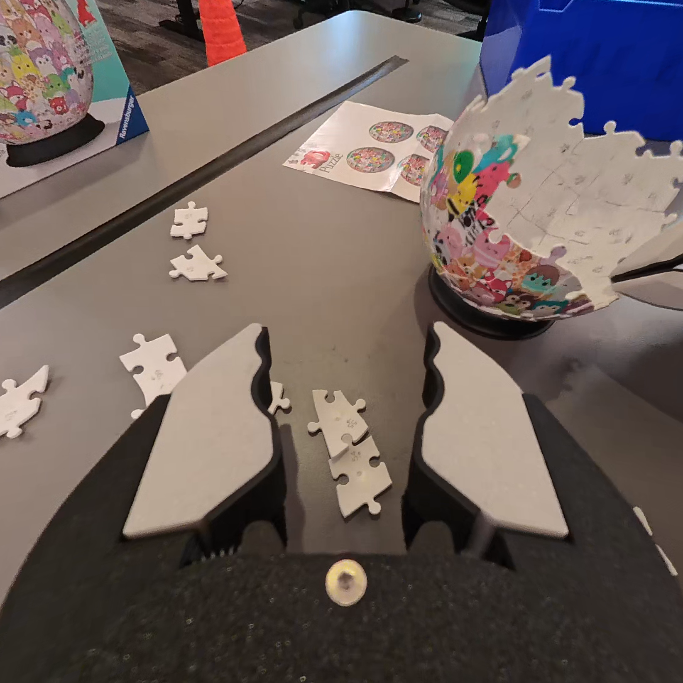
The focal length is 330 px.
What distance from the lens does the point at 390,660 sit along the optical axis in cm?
4.1

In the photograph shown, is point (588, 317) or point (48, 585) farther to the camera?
point (588, 317)

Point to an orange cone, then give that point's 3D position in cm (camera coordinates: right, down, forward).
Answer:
(218, 7), at (-49.1, -134.4, 139.9)

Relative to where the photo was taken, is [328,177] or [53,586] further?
[328,177]

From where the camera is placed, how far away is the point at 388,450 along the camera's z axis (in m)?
0.173

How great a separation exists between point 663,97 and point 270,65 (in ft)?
1.422

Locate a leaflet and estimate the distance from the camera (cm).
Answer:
(367, 145), 33.8 cm

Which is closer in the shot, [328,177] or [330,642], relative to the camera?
[330,642]

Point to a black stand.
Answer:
(488, 318)

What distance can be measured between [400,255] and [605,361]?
15.1 centimetres

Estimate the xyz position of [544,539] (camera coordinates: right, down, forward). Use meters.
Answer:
(0.036, 0.035, 0.057)

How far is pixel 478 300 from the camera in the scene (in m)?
0.175

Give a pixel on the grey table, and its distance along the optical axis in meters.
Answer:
(319, 219), 0.275 meters

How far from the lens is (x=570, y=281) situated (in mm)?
143

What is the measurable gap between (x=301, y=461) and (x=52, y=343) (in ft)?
0.550

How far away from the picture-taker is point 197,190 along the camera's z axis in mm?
291

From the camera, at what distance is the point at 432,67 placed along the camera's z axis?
449 millimetres

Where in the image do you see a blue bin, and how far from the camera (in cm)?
[626,37], 28.9 cm

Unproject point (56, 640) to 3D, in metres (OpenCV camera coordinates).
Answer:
(-0.039, 0.042, 0.047)

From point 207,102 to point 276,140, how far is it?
0.363ft

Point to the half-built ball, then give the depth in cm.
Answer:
(514, 219), 21.1 cm

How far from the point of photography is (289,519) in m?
0.155

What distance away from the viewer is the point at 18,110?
0.861 feet
